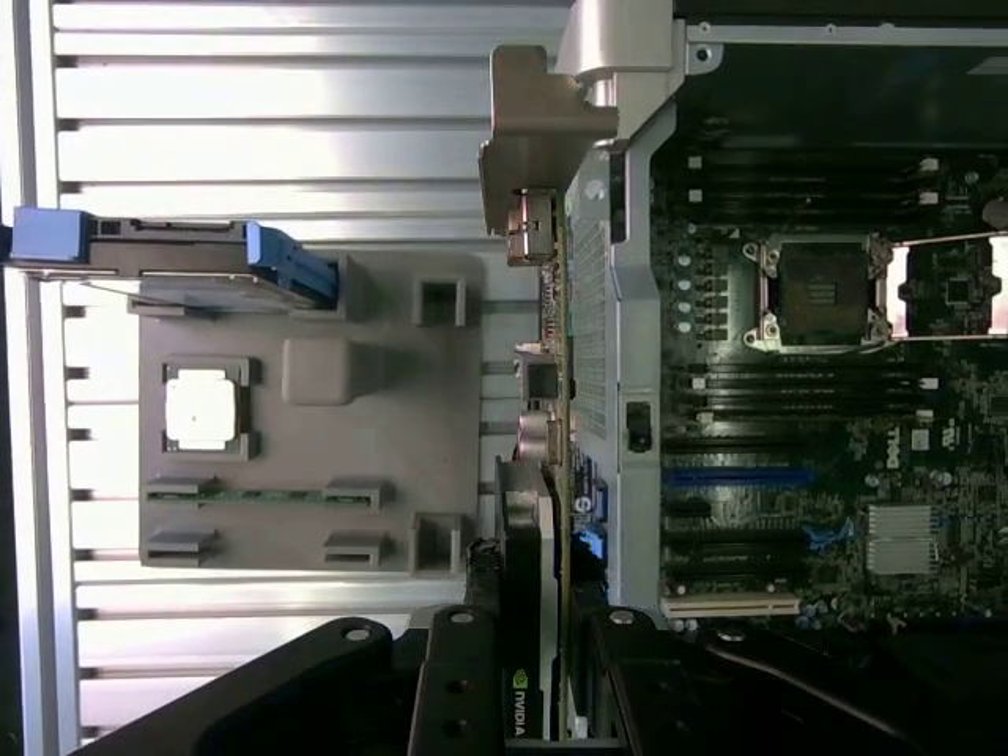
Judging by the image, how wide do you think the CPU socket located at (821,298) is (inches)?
~3.3 in
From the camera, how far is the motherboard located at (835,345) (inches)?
~15.5 in
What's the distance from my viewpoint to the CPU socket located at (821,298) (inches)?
~15.5 in
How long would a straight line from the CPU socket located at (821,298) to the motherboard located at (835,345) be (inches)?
~1.2 in
